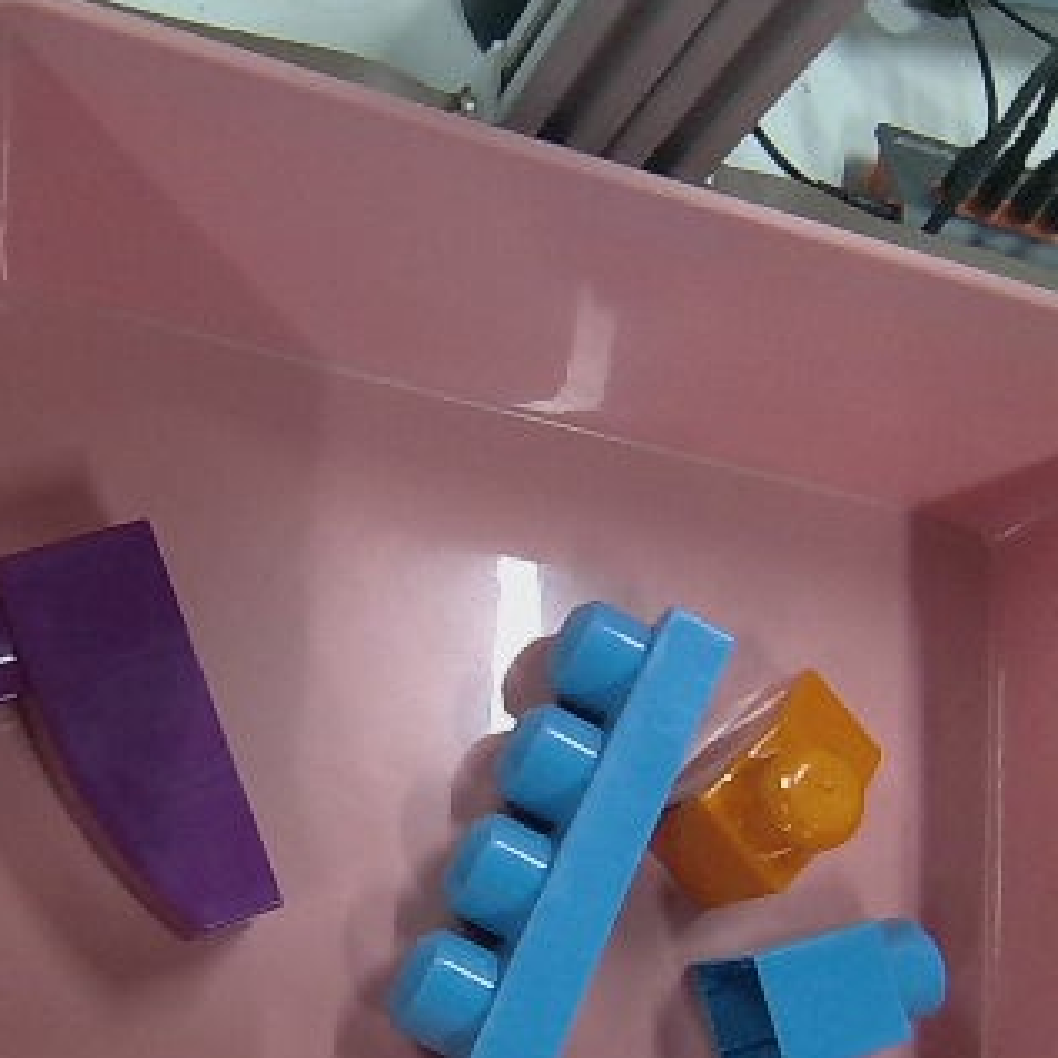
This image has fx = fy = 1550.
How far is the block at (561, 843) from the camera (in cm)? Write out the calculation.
Actual size ≈ 3.6 cm
Endpoints: (493, 815), (632, 873)
Size in the image = √((632 − 493)² + (873 − 815)²) = 151 px
Distance from the camera = focal length × actual size ÷ size in the image = 1550 × 3.6 ÷ 151 = 37.0 cm
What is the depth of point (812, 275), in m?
0.358
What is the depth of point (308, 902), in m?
0.380
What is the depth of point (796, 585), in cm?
43.8
